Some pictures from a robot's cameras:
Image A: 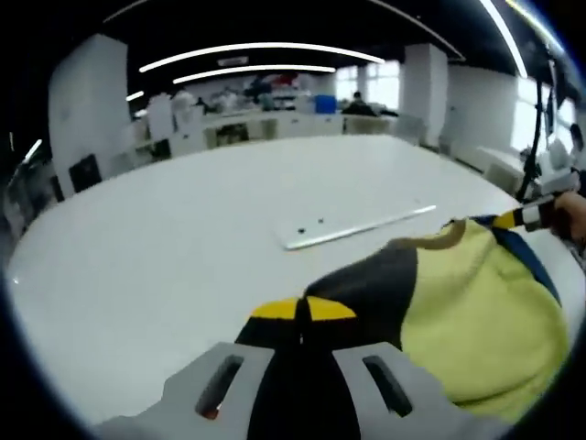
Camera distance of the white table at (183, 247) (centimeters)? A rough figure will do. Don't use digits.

twenty-two centimetres

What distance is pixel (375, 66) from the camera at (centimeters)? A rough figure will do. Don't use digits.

four hundred centimetres

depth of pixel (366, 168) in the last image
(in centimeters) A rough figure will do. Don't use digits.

forty-five centimetres

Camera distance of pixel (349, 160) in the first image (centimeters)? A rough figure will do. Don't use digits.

forty-nine centimetres

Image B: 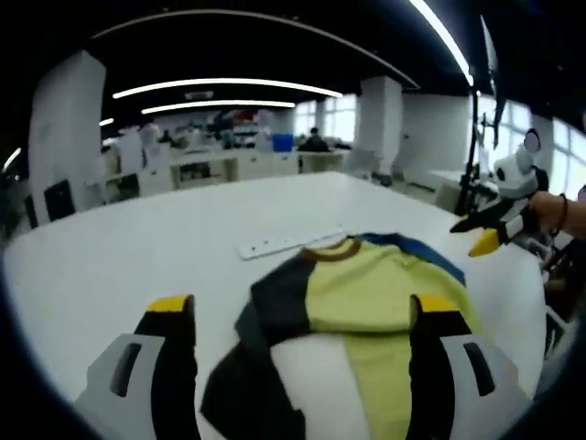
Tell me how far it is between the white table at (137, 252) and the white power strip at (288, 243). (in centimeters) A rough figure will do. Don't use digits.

thirty-five centimetres

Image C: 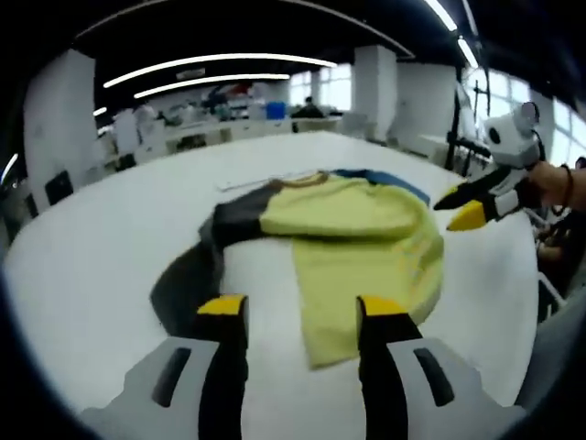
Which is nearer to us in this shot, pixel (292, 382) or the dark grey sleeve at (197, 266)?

pixel (292, 382)

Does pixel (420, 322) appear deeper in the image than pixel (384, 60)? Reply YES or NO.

NO

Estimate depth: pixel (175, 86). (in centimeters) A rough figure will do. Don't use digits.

three hundred ninety-four centimetres

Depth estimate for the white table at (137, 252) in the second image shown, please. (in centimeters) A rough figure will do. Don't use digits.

thirty-two centimetres

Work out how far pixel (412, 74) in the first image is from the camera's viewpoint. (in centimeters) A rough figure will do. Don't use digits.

two hundred eighty-five centimetres

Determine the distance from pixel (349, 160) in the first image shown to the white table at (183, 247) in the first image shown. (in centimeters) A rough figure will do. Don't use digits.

forty-four centimetres

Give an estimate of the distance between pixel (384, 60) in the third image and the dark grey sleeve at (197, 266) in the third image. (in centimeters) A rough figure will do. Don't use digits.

four hundred eighty-nine centimetres

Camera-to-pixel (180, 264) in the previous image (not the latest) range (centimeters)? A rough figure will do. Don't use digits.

thirty-one centimetres

